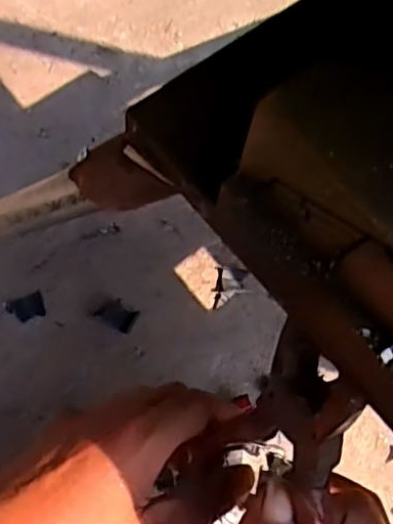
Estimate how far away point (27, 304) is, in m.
0.53
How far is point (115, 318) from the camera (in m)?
0.53
